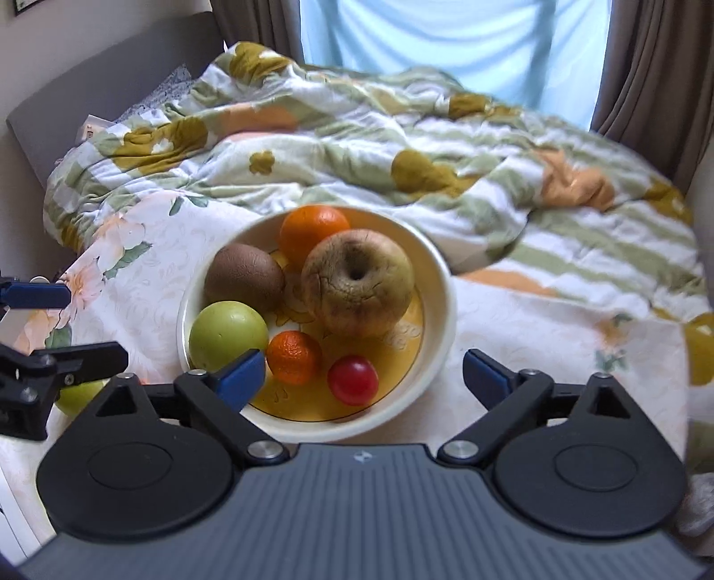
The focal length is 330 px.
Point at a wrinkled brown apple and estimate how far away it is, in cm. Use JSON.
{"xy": [357, 281], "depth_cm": 19.6}
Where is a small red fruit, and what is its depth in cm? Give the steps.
Position in the image: (353, 379)
Edge pixels: (339, 401), (367, 359)
Apparent size = √((367 - 339)² + (401 - 359)²) = 50 px
True size ≈ 3.0 cm
Depth = focal length × true size / apparent size = 330 × 3.0 / 50 = 19.8 cm
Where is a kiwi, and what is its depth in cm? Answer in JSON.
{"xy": [243, 277], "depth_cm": 22.7}
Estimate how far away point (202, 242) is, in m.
0.32
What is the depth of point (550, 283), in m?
0.44
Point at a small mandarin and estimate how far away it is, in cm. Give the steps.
Position in the image: (292, 357)
Edge pixels: (294, 330), (294, 385)
Apparent size = 385 - 330 = 55 px
True size ≈ 3.5 cm
Depth = focal length × true size / apparent size = 330 × 3.5 / 55 = 21.0 cm
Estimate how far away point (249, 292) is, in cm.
22.8
